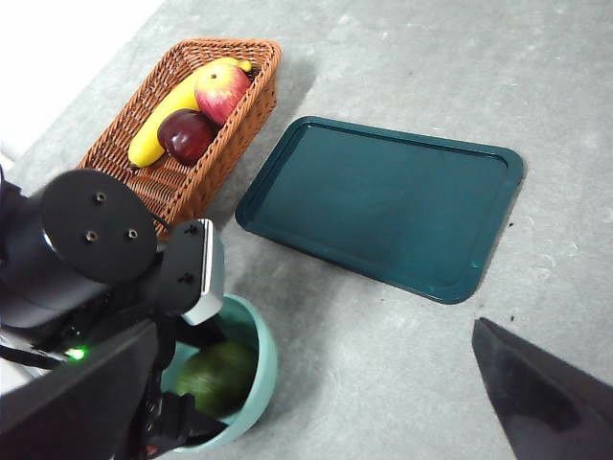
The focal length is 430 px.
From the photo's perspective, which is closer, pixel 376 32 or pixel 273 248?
pixel 273 248

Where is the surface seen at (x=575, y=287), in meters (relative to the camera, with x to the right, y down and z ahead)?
(0.200, 0.045, 0.333)

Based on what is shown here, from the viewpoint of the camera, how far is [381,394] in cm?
34.1

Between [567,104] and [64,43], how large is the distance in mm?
774

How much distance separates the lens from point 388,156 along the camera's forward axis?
1.491ft

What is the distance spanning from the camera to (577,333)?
0.316 metres

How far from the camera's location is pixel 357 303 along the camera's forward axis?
386 millimetres

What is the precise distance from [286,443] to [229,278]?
171mm

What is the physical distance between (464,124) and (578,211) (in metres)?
0.143

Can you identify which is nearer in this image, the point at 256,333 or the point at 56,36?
the point at 256,333

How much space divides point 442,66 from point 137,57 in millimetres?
538

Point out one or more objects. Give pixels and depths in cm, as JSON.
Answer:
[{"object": "brown basket", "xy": [235, 115], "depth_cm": 48.0}, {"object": "dark green tray", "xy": [383, 201], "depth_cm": 42.8}, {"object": "gray table", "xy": [402, 57], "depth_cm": 52.9}]

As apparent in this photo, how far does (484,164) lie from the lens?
1.342 ft

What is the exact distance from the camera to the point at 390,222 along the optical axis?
1.354 ft

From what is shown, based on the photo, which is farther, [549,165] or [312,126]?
[312,126]

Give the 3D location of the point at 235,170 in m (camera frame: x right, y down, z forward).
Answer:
(-0.097, -0.072, 0.529)

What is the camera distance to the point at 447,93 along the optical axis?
0.474m

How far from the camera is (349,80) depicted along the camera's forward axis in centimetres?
54.1
